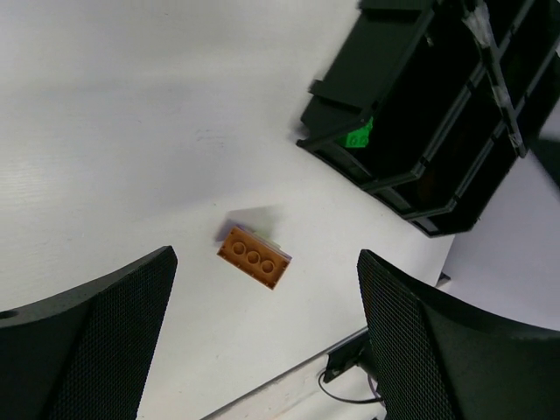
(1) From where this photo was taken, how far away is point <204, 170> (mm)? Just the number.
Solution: 301
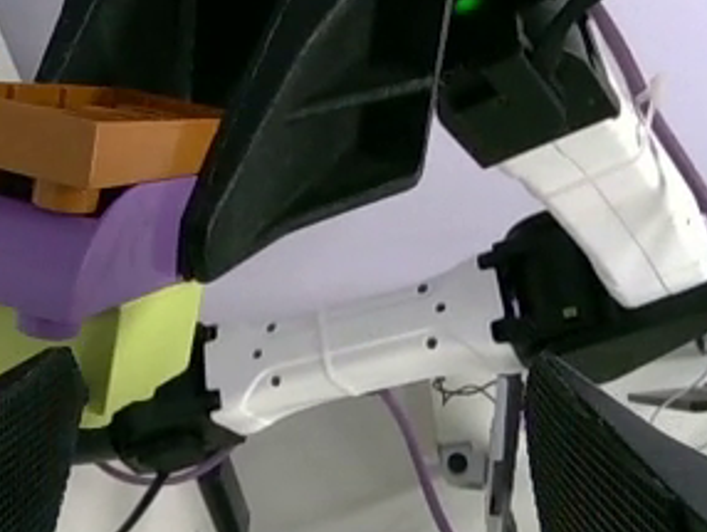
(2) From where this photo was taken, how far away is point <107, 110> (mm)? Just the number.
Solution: 152
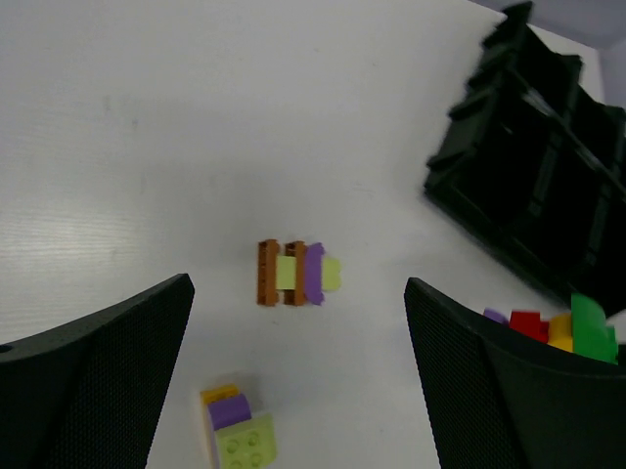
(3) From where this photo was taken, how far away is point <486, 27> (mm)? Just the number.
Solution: 592
